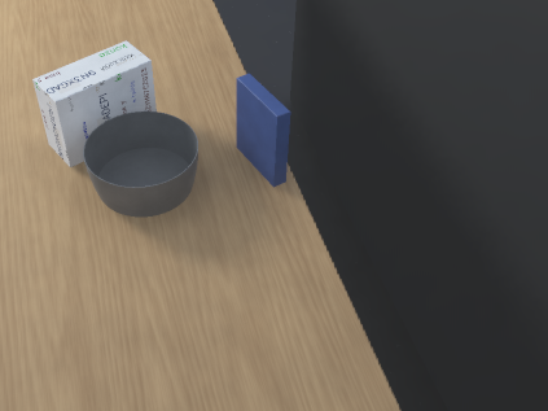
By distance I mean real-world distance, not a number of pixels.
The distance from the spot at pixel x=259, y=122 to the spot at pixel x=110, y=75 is 17.6 cm.
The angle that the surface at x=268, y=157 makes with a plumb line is 0°.
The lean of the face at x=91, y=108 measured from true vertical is 0°.
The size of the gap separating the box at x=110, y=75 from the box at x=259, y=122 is 10.6 cm.
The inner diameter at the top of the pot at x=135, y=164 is 12.3 cm.
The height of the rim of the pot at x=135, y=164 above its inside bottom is 4.9 cm.
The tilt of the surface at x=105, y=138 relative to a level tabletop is 83°.
